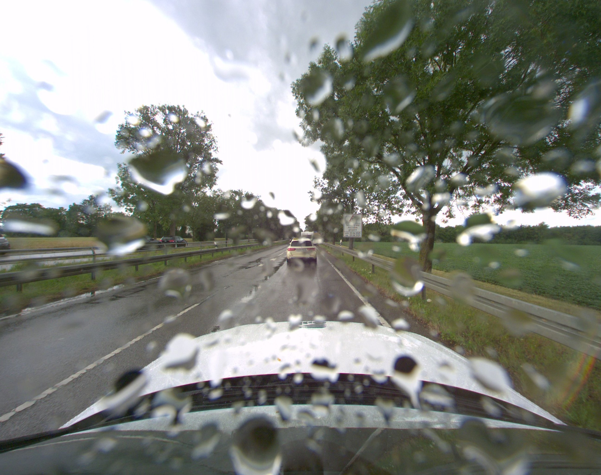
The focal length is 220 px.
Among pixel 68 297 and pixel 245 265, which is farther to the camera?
pixel 245 265

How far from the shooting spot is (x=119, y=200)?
3026cm

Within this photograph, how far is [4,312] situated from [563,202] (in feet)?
45.2

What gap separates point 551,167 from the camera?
20.6 feet

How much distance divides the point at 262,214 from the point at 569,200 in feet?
183

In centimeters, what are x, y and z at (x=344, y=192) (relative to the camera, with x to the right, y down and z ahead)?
(566, -612, 3162)

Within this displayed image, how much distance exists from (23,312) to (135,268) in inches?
231

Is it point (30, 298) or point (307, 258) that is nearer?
point (30, 298)

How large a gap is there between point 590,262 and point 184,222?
6013 cm

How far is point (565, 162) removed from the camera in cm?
606

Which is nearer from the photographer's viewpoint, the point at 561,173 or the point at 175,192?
the point at 561,173

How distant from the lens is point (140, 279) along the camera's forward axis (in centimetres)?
869

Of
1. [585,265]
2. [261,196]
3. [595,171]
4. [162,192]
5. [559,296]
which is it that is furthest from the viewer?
[261,196]

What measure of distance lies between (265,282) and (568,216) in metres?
9.47

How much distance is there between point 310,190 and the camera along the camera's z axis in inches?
1251

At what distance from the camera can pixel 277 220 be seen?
2778 inches

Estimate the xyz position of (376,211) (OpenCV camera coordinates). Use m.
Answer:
(9.15, -3.07, 28.67)

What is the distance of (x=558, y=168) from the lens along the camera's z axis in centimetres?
609

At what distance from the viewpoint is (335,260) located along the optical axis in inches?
573

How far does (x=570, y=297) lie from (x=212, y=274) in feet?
51.7

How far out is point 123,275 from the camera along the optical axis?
8939mm

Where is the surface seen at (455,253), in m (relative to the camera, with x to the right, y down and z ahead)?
(24.86, 2.82, 37.00)

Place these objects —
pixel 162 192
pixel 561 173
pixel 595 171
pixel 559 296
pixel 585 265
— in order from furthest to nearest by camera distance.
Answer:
pixel 162 192 → pixel 585 265 → pixel 559 296 → pixel 561 173 → pixel 595 171
